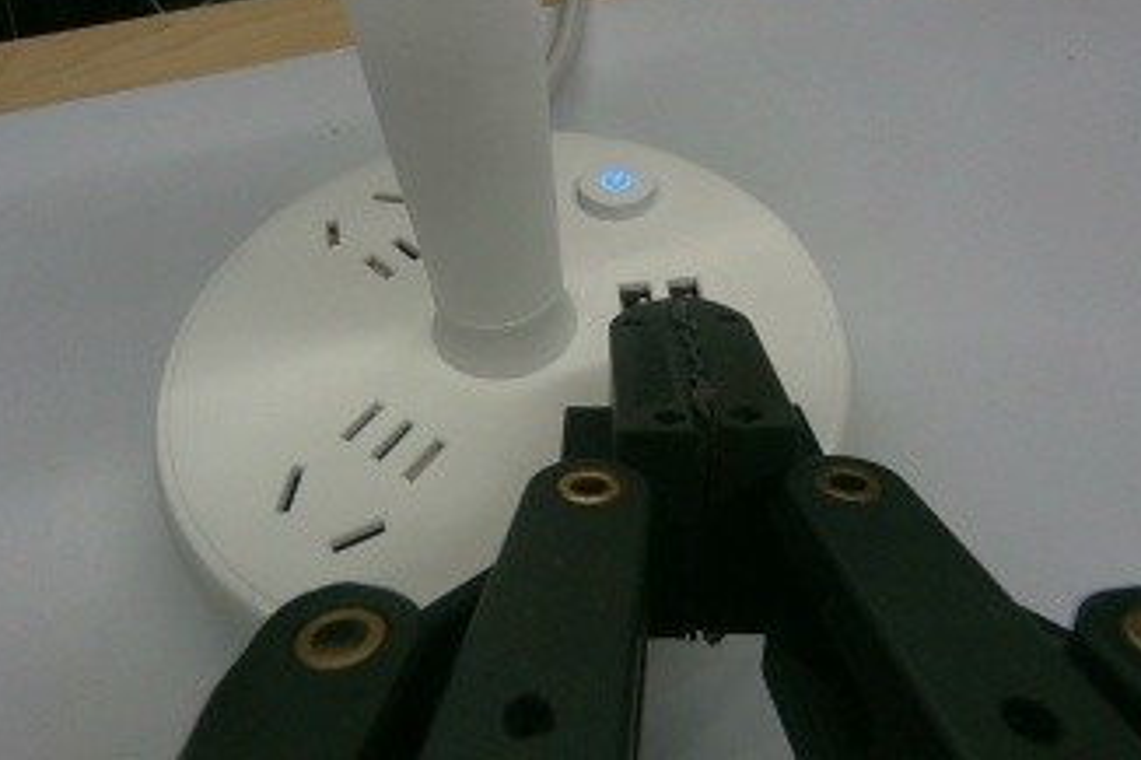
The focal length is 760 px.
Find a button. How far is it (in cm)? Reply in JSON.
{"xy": [614, 183], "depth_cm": 15.1}
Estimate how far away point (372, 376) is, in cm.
12.4
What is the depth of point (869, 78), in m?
0.232
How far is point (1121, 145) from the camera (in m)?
0.208
